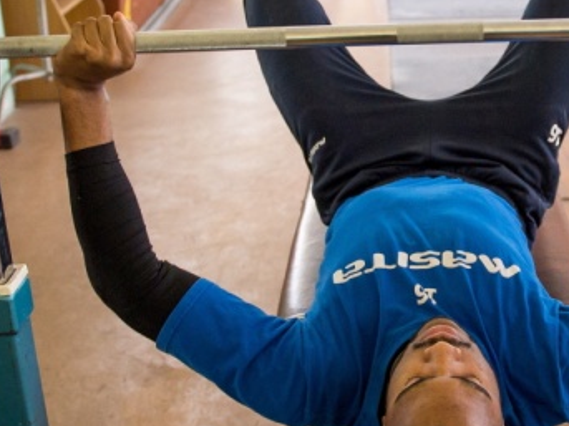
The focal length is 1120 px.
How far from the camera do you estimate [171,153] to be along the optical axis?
3955 millimetres

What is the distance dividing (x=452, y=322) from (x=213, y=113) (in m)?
3.09

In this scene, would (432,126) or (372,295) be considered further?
(432,126)

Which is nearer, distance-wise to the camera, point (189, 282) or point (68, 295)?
point (189, 282)

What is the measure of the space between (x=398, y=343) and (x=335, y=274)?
0.62 feet

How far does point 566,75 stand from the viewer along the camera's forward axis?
2028 millimetres

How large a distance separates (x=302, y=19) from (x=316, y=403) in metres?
1.00

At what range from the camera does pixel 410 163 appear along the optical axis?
1905 mm

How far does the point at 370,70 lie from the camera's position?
470 centimetres

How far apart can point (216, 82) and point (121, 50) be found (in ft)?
11.4

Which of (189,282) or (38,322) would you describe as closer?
(189,282)

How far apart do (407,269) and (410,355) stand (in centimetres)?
20

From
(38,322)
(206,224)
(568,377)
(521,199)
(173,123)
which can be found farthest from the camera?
(173,123)

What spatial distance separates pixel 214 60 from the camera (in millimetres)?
5230

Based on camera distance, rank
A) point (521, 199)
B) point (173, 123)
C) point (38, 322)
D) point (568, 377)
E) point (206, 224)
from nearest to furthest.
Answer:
point (568, 377) < point (521, 199) < point (38, 322) < point (206, 224) < point (173, 123)

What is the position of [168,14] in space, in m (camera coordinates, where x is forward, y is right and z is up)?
(5.98, -0.58, 1.02)

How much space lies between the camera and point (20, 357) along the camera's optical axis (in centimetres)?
139

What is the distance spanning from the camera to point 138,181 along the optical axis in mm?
3685

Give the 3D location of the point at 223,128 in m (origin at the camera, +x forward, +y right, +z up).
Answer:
(4.21, -0.22, 0.31)

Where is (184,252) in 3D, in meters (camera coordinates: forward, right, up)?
(3.12, -0.26, -0.11)

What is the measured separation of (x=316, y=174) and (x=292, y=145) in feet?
6.32

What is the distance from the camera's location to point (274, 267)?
298 centimetres

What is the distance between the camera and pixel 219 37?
1390 mm
